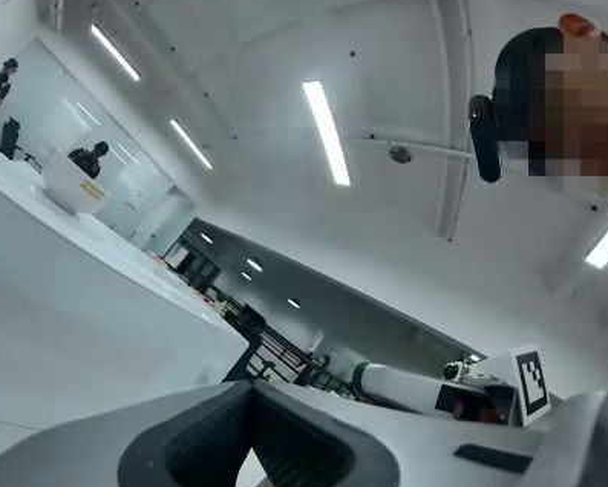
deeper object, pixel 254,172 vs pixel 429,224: pixel 254,172
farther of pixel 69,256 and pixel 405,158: pixel 405,158
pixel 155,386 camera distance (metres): 0.27
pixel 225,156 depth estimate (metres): 5.11
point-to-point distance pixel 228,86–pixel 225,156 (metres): 1.86
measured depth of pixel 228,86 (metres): 3.47
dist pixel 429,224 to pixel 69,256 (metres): 3.85
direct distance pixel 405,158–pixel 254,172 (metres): 3.72
